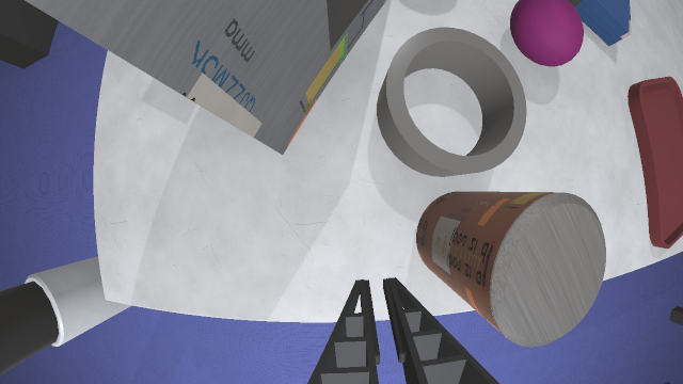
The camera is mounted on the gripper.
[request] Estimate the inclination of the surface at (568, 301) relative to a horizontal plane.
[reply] 0 deg
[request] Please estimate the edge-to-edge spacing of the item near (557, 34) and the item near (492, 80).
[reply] 4.3 cm
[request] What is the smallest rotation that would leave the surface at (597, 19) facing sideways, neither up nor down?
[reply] 0 deg
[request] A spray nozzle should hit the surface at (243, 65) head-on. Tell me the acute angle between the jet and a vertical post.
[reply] 90 deg
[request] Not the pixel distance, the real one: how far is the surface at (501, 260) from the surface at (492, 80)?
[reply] 14.4 cm
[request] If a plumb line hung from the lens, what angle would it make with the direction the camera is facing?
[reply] 0 deg
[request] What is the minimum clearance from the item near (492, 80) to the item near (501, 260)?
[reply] 1.2 cm
